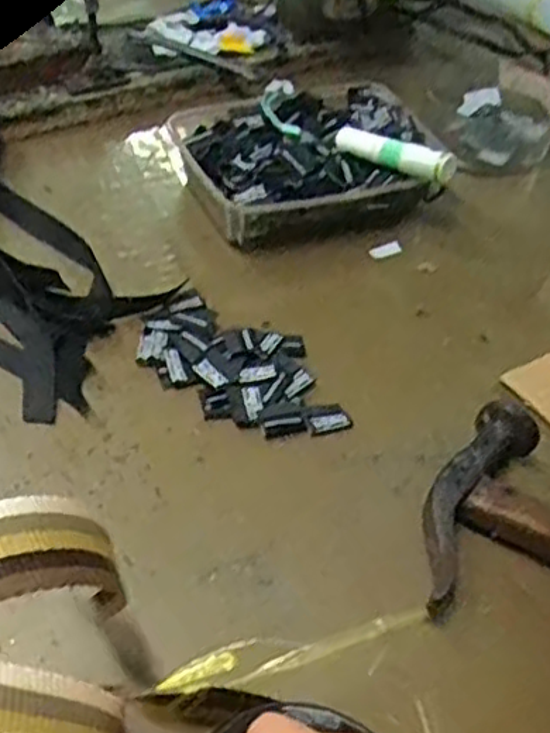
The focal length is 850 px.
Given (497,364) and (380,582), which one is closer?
(380,582)

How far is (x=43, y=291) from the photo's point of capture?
48.5 centimetres

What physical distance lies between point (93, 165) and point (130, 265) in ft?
0.388

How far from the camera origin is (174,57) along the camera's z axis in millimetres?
687

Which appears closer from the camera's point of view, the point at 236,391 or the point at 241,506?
the point at 241,506

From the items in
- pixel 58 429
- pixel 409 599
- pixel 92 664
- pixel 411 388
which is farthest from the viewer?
pixel 411 388

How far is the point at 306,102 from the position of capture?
0.623 m

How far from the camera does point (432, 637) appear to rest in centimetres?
37.7

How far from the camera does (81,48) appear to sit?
0.644 metres

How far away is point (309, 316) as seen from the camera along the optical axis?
0.513 meters

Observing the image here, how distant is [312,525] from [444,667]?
91 mm

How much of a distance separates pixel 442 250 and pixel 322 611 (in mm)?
282

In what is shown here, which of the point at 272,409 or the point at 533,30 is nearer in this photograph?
the point at 272,409

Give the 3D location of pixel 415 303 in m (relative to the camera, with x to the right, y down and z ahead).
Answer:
(0.086, -0.038, 0.542)

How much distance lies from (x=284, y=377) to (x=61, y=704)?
0.271 meters

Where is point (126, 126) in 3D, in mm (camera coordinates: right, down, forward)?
(-111, -177, 645)

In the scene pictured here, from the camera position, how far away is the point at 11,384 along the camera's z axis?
445 millimetres

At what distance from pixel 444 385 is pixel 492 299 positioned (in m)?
0.090

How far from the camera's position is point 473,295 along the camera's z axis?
550 mm

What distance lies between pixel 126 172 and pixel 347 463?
0.949ft

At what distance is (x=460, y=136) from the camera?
67.5 centimetres

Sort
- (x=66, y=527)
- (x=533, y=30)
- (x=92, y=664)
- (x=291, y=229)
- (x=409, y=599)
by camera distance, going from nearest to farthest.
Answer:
(x=66, y=527) → (x=92, y=664) → (x=409, y=599) → (x=291, y=229) → (x=533, y=30)

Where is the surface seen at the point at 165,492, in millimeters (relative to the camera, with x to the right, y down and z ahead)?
(-54, 62, 412)
